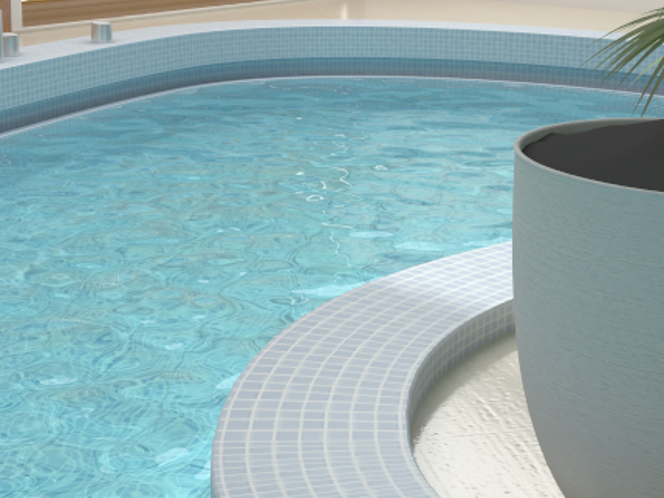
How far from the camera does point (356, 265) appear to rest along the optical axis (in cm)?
475

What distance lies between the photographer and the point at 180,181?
233 inches

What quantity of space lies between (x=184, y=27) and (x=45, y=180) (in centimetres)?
278

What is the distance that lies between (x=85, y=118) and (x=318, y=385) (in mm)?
4815

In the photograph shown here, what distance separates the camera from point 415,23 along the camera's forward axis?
895 centimetres

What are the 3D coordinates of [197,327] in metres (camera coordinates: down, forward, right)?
(0.23, 4.12, -0.39)

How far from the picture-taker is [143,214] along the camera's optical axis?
538 cm

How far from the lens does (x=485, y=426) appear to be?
9.06ft

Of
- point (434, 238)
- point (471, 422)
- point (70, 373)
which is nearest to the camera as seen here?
point (471, 422)

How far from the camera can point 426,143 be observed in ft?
22.4

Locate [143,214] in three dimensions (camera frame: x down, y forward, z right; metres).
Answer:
(-0.14, 5.38, -0.72)

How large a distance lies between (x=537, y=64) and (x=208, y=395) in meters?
5.58

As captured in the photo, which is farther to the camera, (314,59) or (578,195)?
(314,59)

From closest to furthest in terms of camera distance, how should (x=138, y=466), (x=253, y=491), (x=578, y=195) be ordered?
1. (x=578, y=195)
2. (x=253, y=491)
3. (x=138, y=466)

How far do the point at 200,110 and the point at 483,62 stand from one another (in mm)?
2207

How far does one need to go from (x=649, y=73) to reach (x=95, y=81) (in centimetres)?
337

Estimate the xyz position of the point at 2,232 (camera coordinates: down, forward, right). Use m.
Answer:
(-0.06, 5.10, -1.19)

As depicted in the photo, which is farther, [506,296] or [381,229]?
[381,229]

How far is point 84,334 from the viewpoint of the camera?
4.04 m

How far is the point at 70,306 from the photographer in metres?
4.28

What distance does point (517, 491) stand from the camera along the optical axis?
8.13 ft

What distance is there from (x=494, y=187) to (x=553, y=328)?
12.5 ft

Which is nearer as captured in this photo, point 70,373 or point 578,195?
point 578,195
